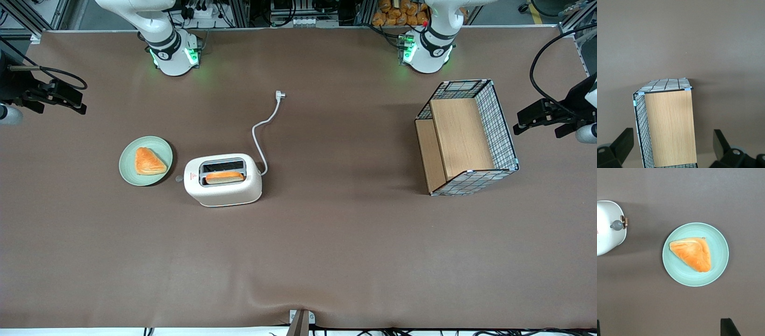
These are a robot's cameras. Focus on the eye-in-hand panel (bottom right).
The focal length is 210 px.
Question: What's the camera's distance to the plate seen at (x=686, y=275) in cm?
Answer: 64.3 cm

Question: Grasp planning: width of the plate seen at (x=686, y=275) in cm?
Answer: 20.2 cm

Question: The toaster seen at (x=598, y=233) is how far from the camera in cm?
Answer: 45.9 cm

